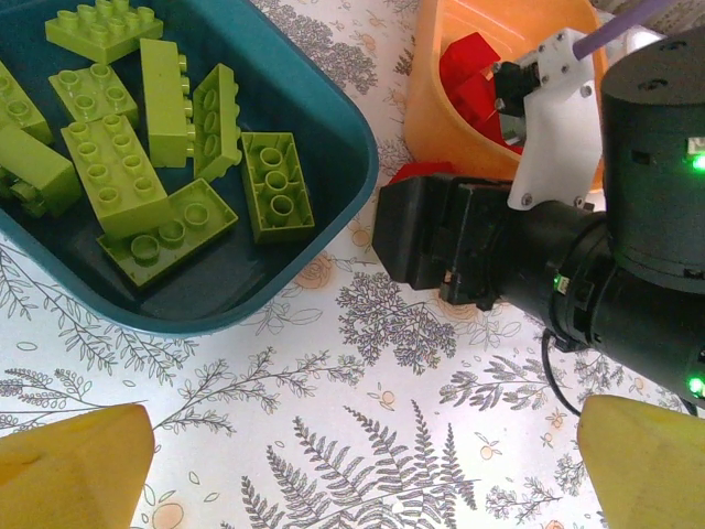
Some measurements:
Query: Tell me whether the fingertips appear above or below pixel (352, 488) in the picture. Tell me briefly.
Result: In the picture, the fingertips are above pixel (352, 488).
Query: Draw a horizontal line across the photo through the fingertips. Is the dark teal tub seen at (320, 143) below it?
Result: No.
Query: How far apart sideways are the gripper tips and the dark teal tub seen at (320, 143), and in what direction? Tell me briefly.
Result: Roughly 1.0 inches to the left.
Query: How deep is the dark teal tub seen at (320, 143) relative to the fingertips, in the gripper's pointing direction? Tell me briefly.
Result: I'd say 7.7 inches.
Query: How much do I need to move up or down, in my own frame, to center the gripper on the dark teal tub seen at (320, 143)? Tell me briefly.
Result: Nudge it 1.0 inches up.
